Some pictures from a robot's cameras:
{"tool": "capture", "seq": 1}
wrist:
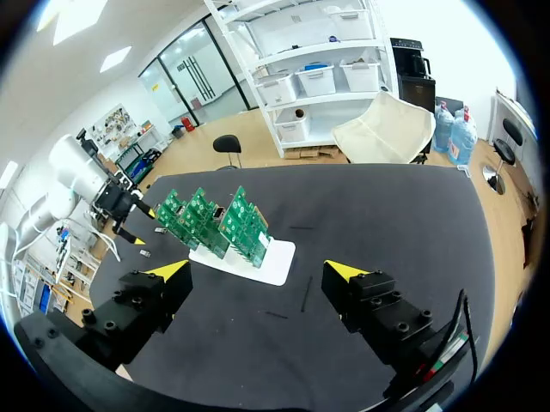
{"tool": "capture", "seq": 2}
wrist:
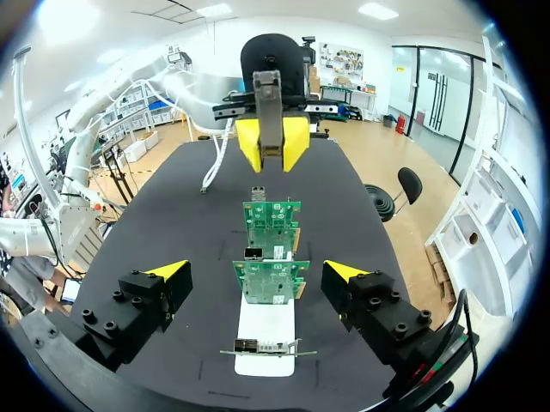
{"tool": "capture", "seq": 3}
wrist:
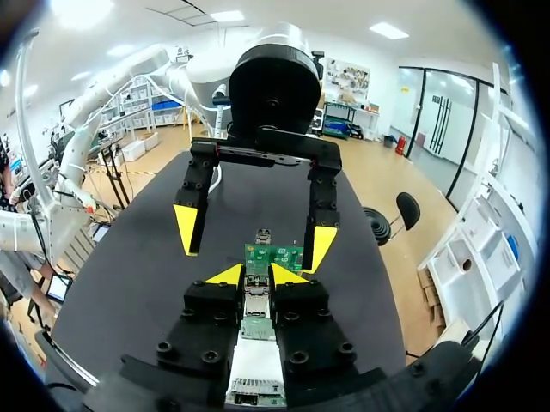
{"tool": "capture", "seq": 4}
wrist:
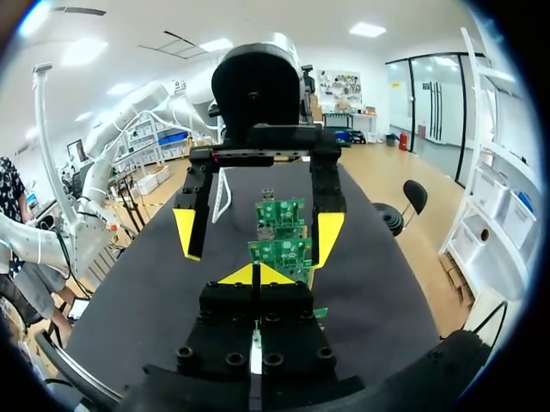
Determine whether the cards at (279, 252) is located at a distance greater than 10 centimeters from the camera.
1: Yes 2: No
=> 1
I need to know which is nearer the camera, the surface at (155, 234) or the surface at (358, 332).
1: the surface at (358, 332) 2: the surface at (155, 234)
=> 1
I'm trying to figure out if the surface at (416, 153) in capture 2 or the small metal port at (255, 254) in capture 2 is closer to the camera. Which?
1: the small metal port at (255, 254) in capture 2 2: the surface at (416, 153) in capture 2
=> 1
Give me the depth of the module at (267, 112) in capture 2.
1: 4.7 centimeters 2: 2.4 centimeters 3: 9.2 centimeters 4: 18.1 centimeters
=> 3
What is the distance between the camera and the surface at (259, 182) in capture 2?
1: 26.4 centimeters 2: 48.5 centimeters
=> 2
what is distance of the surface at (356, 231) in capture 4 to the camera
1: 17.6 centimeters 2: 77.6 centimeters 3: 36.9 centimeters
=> 3
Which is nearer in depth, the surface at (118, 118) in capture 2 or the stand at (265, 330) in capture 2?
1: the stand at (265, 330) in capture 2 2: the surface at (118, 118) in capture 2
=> 1
